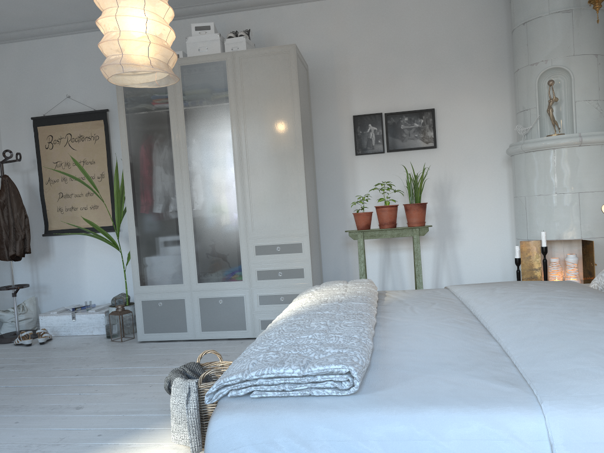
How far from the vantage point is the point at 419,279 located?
3.93 metres

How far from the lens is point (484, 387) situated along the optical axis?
1.16 metres

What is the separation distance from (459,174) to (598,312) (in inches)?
120

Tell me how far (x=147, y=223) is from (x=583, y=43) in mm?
5368

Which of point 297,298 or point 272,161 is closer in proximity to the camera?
point 297,298

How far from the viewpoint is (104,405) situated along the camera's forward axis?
110 inches

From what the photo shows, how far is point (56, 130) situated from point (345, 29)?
9.26 ft

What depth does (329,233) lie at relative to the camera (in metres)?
4.61

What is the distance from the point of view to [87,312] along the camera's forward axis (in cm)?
457

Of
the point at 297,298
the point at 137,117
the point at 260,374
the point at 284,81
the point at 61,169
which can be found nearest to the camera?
the point at 260,374

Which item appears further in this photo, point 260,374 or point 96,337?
point 96,337

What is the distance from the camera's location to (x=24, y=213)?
15.0 feet

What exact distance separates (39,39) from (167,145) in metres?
2.17

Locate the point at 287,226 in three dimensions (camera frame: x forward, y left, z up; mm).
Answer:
(3914, 108, 70)

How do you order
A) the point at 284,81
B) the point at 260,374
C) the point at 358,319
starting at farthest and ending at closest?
the point at 284,81
the point at 358,319
the point at 260,374

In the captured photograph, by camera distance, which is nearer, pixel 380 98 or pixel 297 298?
pixel 297 298

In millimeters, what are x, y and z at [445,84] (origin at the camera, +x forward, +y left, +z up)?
(4382, -1203, 1274)

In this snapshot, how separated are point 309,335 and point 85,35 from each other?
177 inches

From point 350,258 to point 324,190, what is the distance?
64 cm

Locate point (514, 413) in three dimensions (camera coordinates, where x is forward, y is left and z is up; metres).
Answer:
(1.06, -0.43, -0.36)

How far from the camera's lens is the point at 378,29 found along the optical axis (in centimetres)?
444

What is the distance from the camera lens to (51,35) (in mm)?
4898

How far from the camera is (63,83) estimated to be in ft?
16.2
